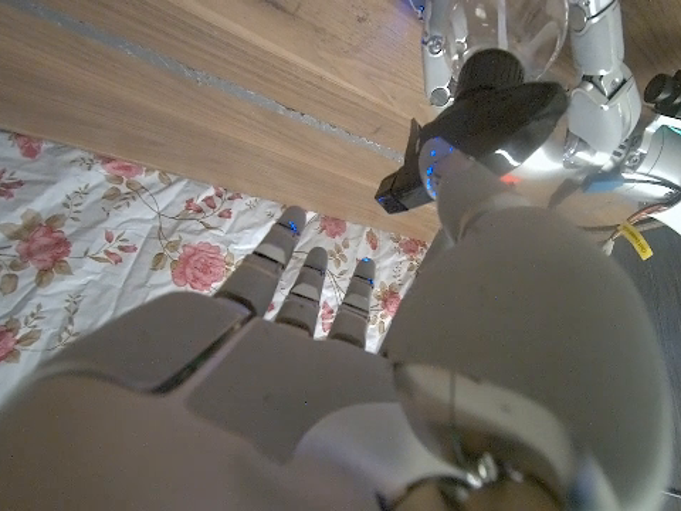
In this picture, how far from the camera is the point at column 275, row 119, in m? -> About 0.427 m from the camera.
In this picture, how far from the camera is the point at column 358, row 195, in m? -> About 0.603 m from the camera.
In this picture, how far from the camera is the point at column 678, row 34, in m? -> About 0.260 m from the camera.
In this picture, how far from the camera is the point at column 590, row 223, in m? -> About 0.641 m from the camera.
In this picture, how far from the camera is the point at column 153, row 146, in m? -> About 0.509 m from the camera.
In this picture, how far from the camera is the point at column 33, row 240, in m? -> About 0.498 m from the camera.
